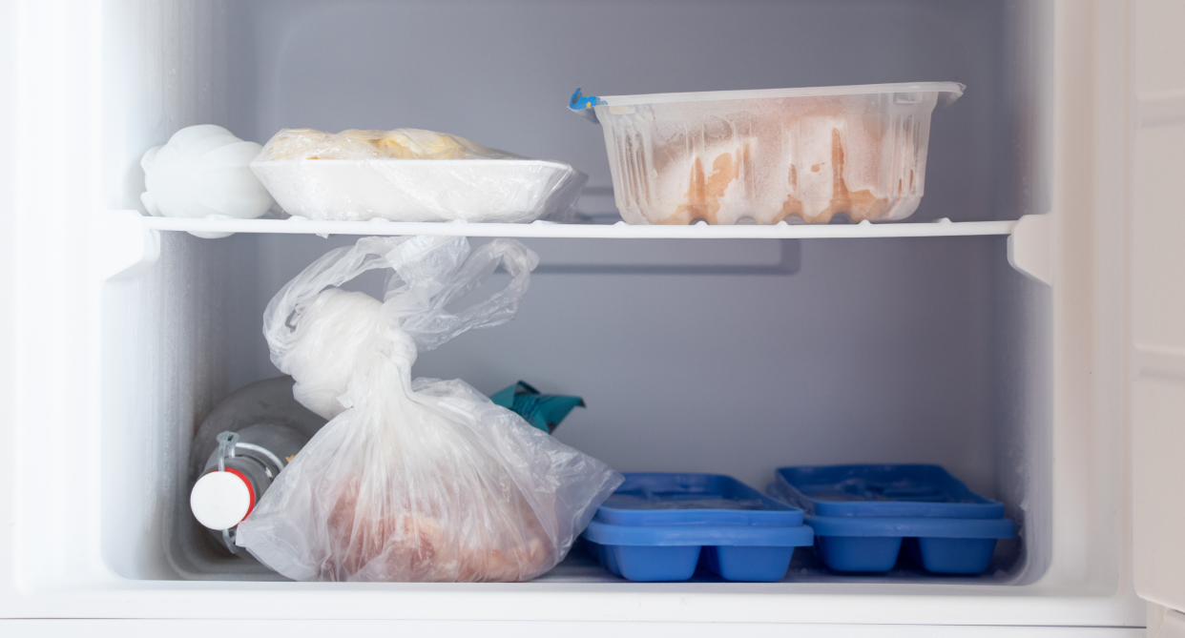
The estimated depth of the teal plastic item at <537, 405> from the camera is 57.3 centimeters.
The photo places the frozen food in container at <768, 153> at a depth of 46.0 centimeters.
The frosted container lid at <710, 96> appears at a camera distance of 45.7 centimeters.
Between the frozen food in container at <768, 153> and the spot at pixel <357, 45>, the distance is 31.2 centimeters.
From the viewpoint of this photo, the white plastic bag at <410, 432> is 46.7 centimeters away.
